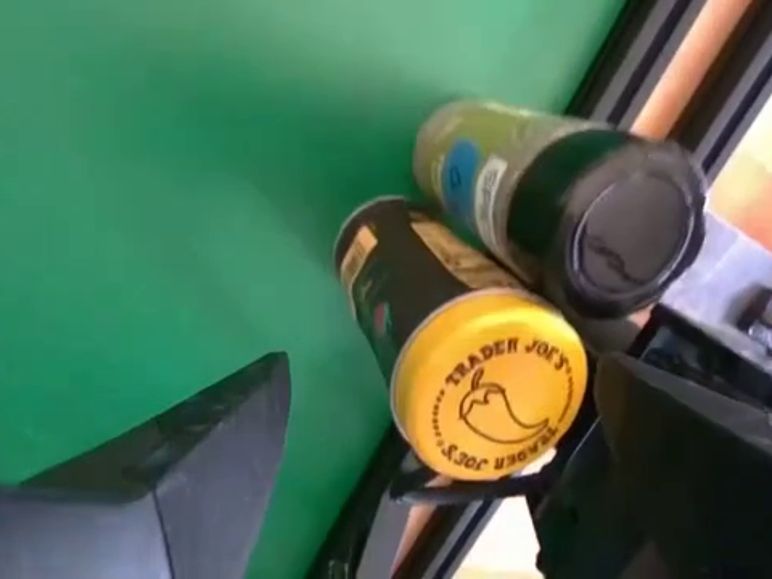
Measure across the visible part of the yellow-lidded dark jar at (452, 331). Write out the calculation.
True size ~ 4.1 cm
Edge pixels: (392, 411), (497, 272)
Size in pixels = sqrt((497 - 392)**2 + (411 - 272)**2) = 174 px
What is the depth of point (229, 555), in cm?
7.6
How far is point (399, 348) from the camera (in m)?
0.12
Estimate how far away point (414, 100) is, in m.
0.19
